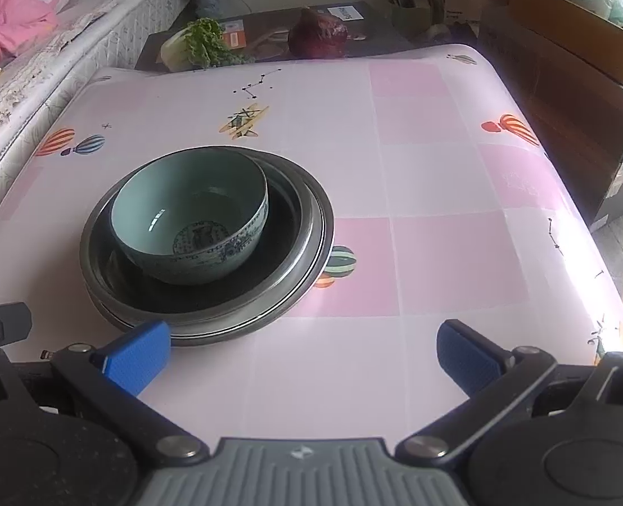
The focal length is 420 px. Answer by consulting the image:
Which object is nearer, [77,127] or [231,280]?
[231,280]

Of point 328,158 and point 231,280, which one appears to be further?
point 328,158

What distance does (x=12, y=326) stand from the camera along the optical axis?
14.9 cm

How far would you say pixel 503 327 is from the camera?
0.28 m

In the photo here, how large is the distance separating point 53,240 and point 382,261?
317 millimetres

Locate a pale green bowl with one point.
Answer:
[189, 214]

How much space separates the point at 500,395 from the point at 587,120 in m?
1.00

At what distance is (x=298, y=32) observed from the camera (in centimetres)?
63.4

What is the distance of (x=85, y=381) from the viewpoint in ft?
0.24

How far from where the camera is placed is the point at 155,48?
0.79 metres

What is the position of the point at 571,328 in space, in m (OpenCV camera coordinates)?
(0.193, 0.059, 0.267)

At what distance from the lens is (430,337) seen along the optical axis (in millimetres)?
283

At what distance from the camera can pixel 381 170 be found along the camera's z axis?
401mm

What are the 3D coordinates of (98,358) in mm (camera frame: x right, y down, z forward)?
(-49, 25, 87)

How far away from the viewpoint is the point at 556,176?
39.9cm

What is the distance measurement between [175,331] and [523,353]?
0.21 meters

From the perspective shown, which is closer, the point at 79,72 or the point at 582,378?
the point at 582,378

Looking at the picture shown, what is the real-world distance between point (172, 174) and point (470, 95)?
14.99 inches
